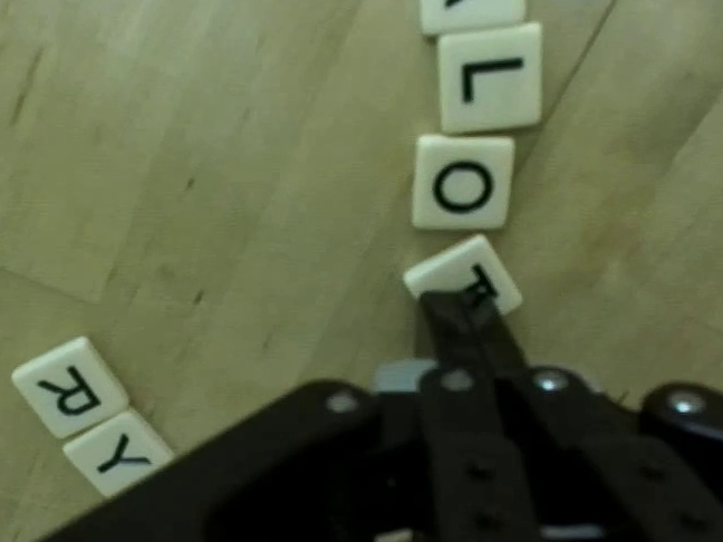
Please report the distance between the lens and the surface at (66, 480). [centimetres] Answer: 18.7
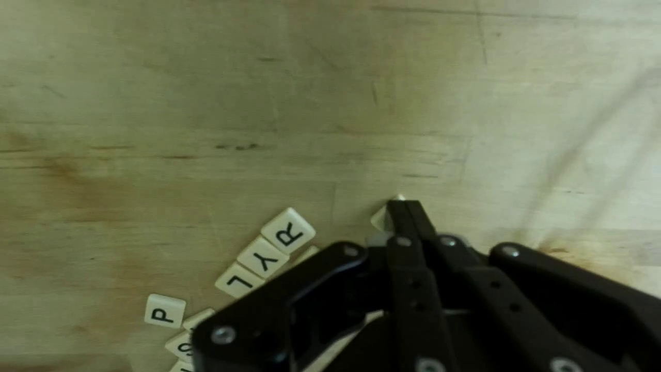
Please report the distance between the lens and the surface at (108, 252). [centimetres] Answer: 18.3
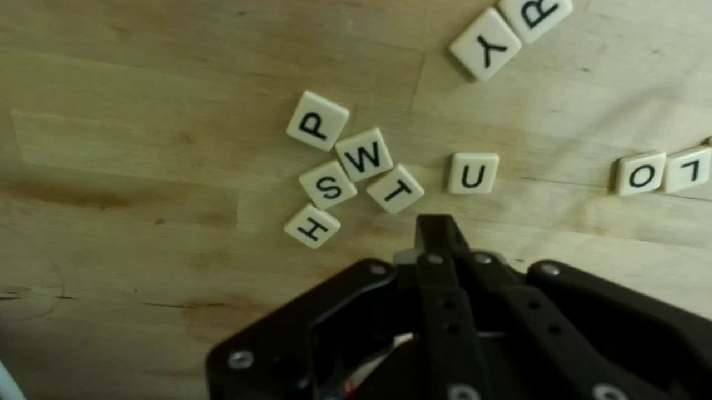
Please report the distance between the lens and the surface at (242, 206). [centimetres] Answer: 18.0
